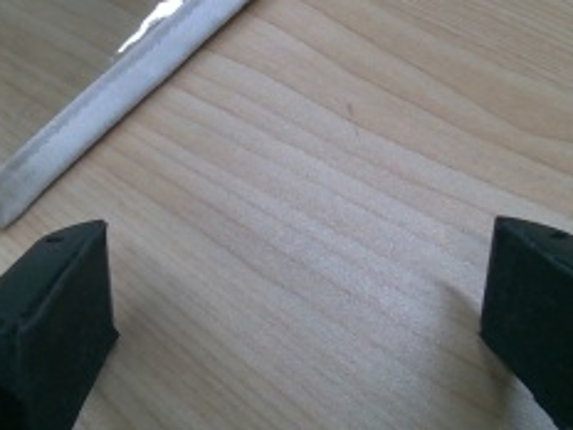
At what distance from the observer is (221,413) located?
9.8cm

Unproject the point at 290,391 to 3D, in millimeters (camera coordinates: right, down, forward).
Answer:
(1, 33, 101)

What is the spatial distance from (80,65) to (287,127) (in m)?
0.06

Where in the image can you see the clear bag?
(100, 53)

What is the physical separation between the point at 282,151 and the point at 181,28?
4.4 cm

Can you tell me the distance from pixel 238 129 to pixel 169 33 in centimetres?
3.3

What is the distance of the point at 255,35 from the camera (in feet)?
0.48

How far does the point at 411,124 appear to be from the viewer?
0.442ft

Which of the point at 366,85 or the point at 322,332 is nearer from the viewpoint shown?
the point at 322,332

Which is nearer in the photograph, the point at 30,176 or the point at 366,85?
the point at 30,176

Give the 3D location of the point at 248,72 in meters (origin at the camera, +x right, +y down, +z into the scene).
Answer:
(-0.010, -0.037, 0.140)

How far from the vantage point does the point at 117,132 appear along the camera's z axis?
12.8cm

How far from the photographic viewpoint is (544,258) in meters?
0.08

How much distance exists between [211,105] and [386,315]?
66 mm

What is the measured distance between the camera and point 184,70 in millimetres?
139

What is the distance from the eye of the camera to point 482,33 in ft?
0.50

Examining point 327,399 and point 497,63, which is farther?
point 497,63

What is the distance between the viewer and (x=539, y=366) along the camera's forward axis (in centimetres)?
7.9
